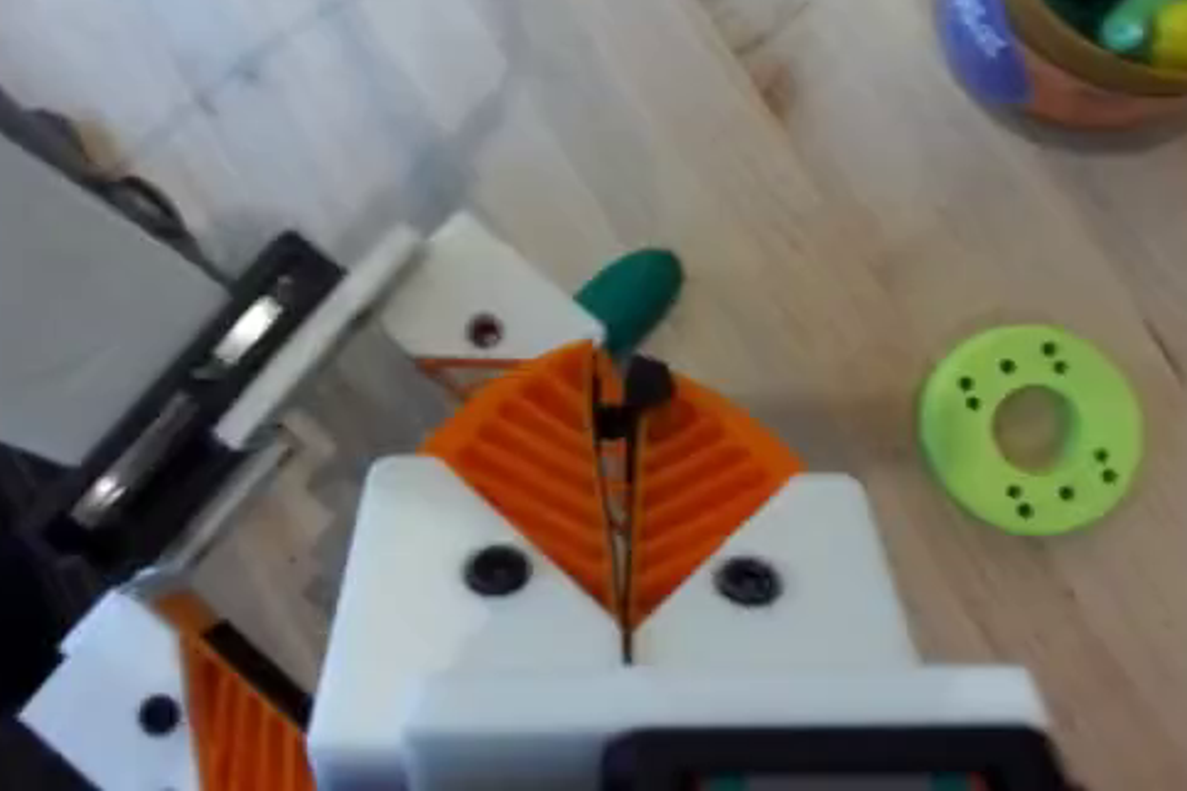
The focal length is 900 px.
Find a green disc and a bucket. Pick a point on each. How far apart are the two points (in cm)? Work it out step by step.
Green disc: at (1048, 499), depth ≈ 37.6 cm
Bucket: at (1026, 62), depth ≈ 34.3 cm
Gap across the image ≈ 17.5 cm
Depth gap = 37.6 - 34.3 = 3.3 cm
Straight-line distance = √(gap across the image² + depth gap²) = √(17.5² + 3.3²) = 17.8 cm
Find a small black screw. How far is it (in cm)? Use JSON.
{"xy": [497, 573], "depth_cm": 13.9}
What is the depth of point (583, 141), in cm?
41.6
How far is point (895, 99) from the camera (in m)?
0.409
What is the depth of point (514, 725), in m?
0.105
